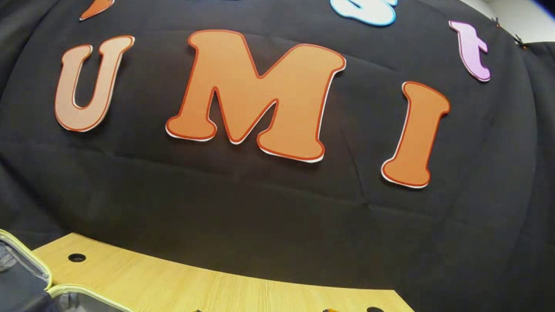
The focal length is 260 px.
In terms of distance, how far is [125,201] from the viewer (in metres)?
0.57

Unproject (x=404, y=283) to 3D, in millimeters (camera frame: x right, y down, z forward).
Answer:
(412, 424, 613)

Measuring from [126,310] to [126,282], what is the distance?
209 mm

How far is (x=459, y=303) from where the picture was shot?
591 millimetres

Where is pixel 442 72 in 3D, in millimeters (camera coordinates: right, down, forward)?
(463, -298, 562)

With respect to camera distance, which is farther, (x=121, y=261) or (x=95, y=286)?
(x=121, y=261)

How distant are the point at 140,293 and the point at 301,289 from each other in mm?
427

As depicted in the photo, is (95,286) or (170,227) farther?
(170,227)

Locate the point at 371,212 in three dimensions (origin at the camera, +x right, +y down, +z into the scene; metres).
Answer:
(0.236, 0.149, 0.579)

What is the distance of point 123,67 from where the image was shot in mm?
527

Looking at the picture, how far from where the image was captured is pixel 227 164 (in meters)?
0.56

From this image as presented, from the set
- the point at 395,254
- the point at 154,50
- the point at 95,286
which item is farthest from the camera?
the point at 395,254

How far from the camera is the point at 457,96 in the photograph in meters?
0.57

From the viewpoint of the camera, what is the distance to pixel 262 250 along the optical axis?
1.945ft

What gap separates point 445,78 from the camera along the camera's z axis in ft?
1.85

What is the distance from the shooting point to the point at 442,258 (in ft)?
1.96

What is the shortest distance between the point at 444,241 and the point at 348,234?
0.34 m

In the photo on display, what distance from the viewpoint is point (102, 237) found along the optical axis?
22.78 inches

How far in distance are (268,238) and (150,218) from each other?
1.042 feet

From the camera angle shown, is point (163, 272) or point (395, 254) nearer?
point (163, 272)

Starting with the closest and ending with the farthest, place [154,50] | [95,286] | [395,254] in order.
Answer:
[95,286], [154,50], [395,254]

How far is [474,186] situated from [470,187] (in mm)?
23

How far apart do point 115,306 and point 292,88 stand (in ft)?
1.97
